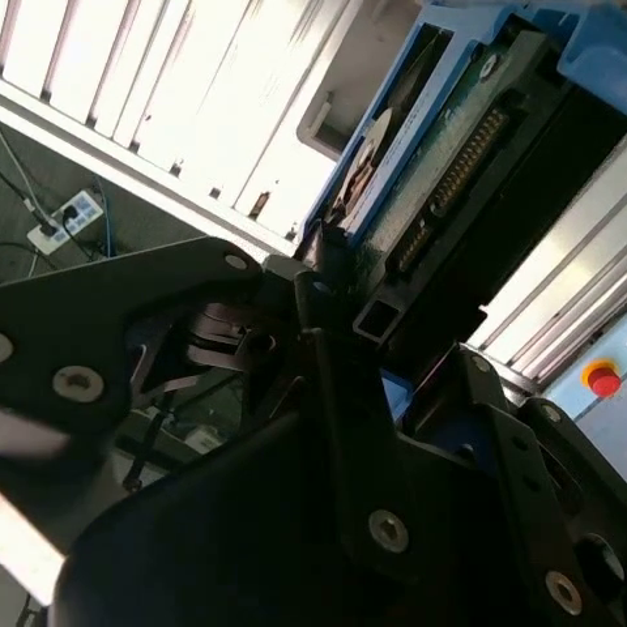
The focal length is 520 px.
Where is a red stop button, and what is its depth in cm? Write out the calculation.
Position in the image: (601, 379)
Opposite edges: (592, 361), (609, 396)
Size in pixels = √((609 - 592)² + (396 - 361)²) = 39 px
Actual size ≈ 3.8 cm
Distance = focal length · actual size / size in pixels = 520 · 3.8 / 39 = 50.7 cm
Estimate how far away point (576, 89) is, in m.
0.09
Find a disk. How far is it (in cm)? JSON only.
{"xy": [447, 145], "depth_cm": 11.4}
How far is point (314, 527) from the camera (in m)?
0.07
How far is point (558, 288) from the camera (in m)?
0.52
